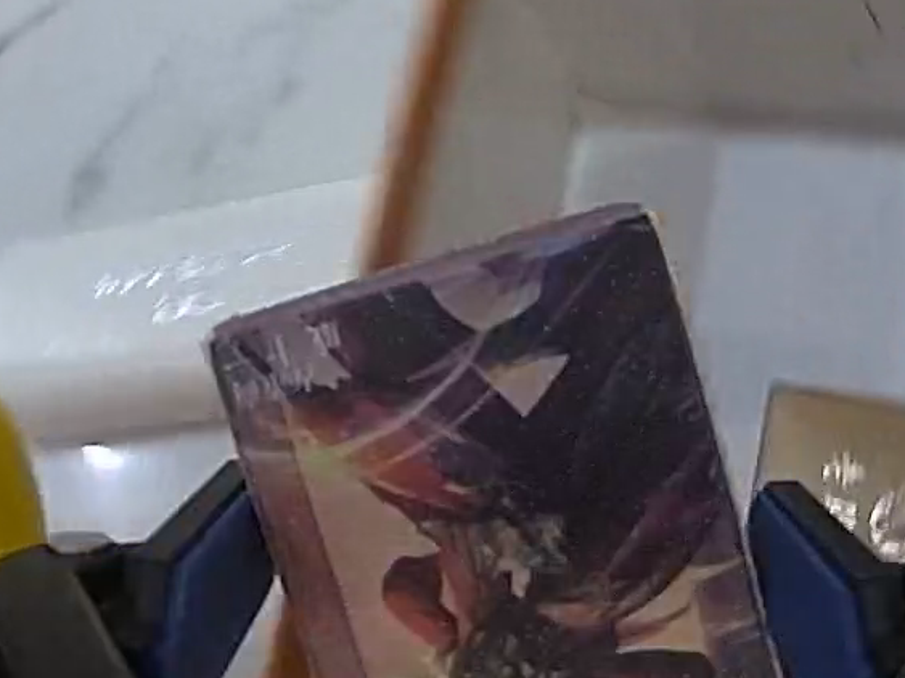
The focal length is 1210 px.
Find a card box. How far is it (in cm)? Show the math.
Pixel: (524, 529)
Edge pixels: (293, 628), (734, 503)
Size in pixels = √((734 - 293)² + (628 - 503)²) = 458 px
Actual size ≈ 5.1 cm
Distance from the camera = focal length · actual size / size in pixels = 1210 · 5.1 / 458 = 13.5 cm
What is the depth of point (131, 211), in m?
0.386
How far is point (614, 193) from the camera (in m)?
0.338
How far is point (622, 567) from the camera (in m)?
0.130
